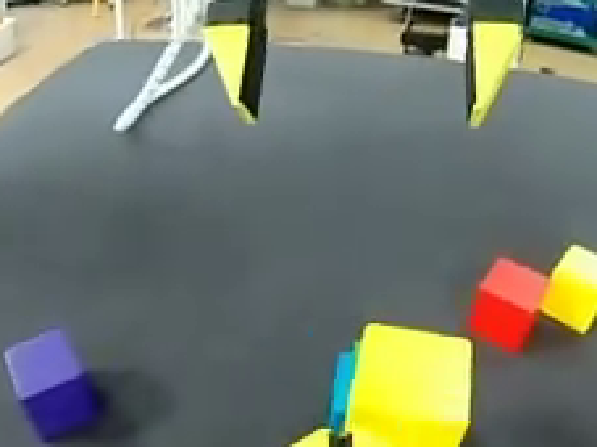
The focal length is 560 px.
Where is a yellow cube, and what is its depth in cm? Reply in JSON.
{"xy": [582, 280], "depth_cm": 27.4}
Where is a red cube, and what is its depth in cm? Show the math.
Location: (511, 293)
Endpoints: (492, 340), (522, 267)
Apparent size = √((522 − 492)² + (340 − 267)²) = 79 px
True size ≈ 4.0 cm
Distance from the camera = focal length × true size / apparent size = 560 × 4.0 / 79 = 28.4 cm
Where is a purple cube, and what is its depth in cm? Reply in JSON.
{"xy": [56, 390], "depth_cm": 18.9}
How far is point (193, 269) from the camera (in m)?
0.296
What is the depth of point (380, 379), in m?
0.136
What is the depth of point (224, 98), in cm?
48.3
